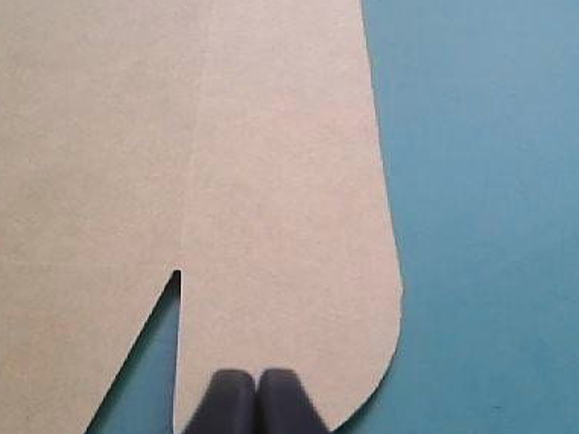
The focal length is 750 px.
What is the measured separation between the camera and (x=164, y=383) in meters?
0.296

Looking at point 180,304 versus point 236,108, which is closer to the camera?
point 180,304

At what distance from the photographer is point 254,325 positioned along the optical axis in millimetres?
320

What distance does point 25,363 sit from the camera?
0.969ft

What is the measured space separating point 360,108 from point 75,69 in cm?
17.0

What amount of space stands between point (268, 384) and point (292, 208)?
26.4 centimetres

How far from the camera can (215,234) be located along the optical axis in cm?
35.6

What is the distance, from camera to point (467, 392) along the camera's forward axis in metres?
0.309

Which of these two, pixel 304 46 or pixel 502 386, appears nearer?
pixel 502 386

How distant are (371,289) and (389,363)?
39mm

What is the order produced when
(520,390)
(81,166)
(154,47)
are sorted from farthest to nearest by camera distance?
1. (154,47)
2. (81,166)
3. (520,390)

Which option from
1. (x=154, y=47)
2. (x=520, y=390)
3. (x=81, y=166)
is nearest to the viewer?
(x=520, y=390)

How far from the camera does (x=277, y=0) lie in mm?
520

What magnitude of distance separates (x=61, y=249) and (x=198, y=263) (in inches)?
2.48

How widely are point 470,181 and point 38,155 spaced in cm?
22.6

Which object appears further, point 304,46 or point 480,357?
point 304,46

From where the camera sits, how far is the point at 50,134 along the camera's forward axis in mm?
395

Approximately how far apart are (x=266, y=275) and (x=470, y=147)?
15.2 cm

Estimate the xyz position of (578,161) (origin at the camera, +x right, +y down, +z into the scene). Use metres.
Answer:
(0.157, -0.030, 0.422)

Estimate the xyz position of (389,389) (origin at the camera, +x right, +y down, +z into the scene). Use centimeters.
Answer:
(4.0, 7.0, 30.6)

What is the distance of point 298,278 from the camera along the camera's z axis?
13.48 inches

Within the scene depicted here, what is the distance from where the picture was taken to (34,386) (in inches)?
11.35

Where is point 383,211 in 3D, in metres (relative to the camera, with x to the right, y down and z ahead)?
(0.047, -0.003, 0.380)
